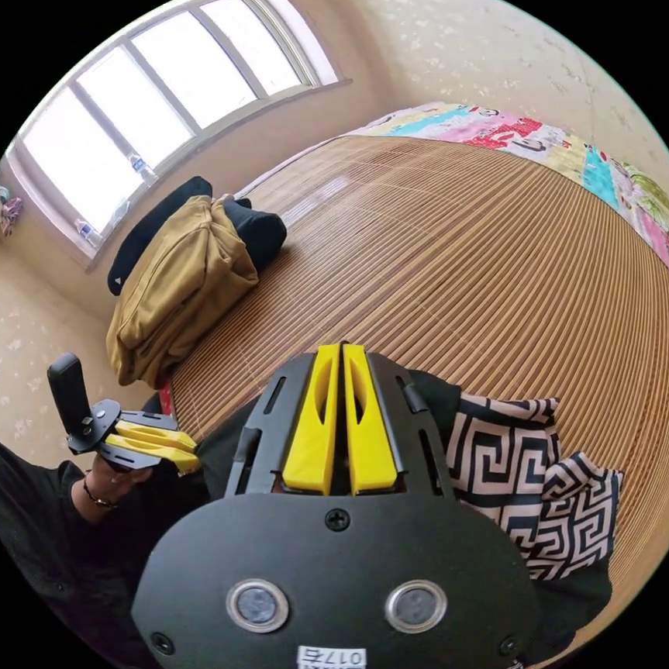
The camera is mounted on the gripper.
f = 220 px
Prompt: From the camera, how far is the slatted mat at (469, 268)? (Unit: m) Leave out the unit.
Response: 0.215

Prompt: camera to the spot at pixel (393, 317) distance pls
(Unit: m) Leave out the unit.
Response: 0.217

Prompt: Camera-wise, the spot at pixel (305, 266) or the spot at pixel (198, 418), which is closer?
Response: spot at pixel (198, 418)

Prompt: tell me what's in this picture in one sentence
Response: a fisheye view of a bed covered with a brown slatted mat, with folded clothes by the window, a black garment with a pale maze-like pattern in front, and black and yellow grippers, one held by a person.

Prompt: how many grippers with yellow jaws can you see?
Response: two grippers

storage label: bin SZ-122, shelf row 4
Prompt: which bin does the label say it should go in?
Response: bin SZ-122

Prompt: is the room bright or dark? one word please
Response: bright

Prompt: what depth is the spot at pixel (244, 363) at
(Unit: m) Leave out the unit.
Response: 0.258

